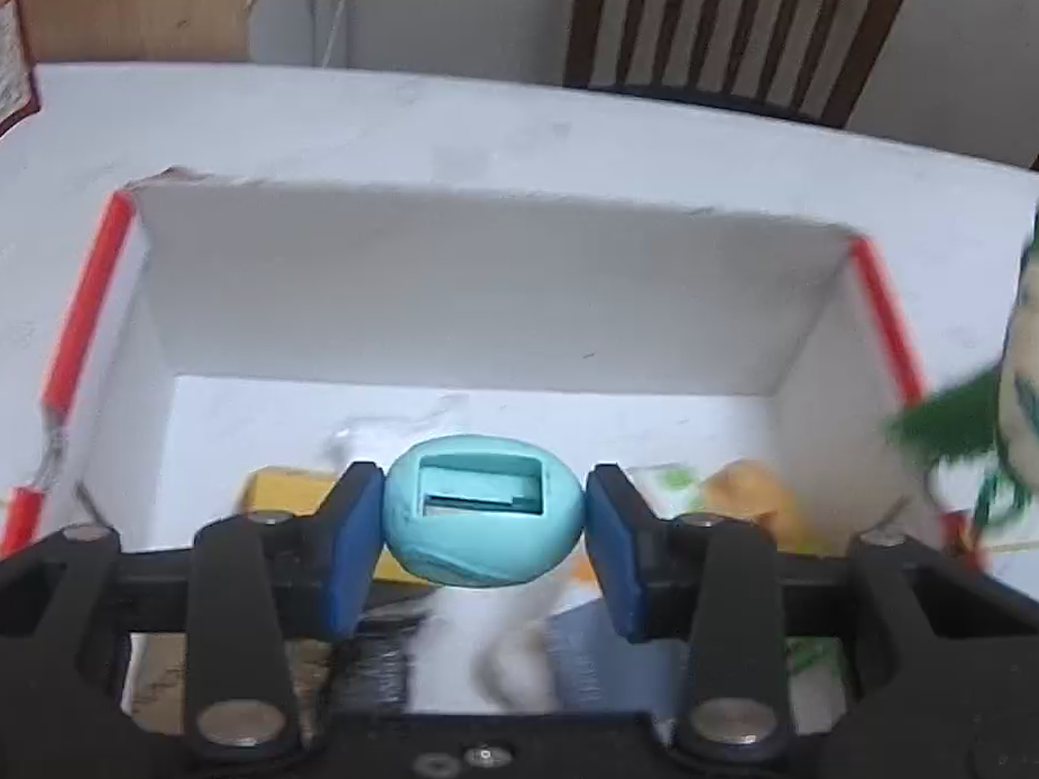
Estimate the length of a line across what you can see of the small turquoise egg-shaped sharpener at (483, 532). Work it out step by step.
Real span ≈ 2.7 cm
Edge pixels: (483, 437), (483, 586)
Span in pixels = 586 − 437 = 149 px
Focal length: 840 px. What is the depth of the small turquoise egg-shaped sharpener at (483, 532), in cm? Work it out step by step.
Distance = focal length × real span ÷ span in pixels = 840 × 2.7 ÷ 149 = 15.2 cm
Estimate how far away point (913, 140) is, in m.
1.336
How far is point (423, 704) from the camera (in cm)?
26.9
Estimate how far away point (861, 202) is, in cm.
49.1
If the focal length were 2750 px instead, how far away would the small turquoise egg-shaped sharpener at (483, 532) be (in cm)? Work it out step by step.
Distance = focal length × real span ÷ span in pixels = 2750 × 2.7 ÷ 149 = 49.8 cm
